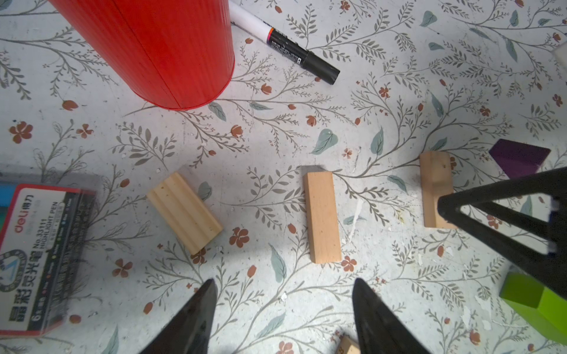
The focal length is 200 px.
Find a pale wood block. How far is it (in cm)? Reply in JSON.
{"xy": [180, 205], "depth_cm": 16.1}
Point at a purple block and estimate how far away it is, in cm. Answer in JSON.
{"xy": [518, 157], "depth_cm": 22.2}
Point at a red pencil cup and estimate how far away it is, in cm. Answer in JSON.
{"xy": [164, 43], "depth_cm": 12.3}
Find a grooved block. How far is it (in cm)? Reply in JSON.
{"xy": [436, 173], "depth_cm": 20.6}
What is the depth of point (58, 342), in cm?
14.5
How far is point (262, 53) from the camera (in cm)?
21.5
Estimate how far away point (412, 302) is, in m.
0.192
